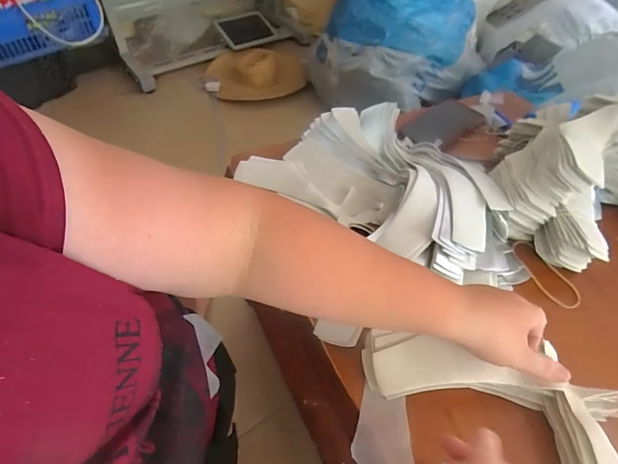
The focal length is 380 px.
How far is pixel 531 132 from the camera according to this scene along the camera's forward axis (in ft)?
1.89

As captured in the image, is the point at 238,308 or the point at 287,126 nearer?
the point at 238,308

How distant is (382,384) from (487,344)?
10.5 centimetres

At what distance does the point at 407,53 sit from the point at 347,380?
1049mm

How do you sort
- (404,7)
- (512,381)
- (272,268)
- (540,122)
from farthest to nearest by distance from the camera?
(404,7) > (540,122) > (512,381) > (272,268)

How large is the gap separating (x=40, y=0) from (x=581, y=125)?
1.46 m

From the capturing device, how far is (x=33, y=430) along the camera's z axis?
0.556 ft

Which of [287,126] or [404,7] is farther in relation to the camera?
[287,126]

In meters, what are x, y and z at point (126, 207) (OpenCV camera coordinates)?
(-0.109, -0.014, 0.219)

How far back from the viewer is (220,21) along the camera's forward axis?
1627 mm

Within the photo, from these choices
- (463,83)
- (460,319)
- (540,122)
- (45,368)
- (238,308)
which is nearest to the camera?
(45,368)

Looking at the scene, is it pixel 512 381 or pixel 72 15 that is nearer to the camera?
pixel 512 381

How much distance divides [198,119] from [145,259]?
134.2 centimetres

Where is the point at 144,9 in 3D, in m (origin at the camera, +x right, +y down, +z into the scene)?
(-0.697, -0.939, 1.561)

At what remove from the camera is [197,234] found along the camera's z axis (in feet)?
0.83

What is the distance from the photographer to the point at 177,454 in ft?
0.83

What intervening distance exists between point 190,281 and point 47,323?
0.332 feet

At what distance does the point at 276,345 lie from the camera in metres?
0.76

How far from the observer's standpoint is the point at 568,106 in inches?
22.36

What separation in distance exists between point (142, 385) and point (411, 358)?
256mm

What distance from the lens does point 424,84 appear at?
3.951ft

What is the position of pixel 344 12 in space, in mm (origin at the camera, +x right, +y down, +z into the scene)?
(109, -687, 1182)

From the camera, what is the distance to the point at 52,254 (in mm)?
193
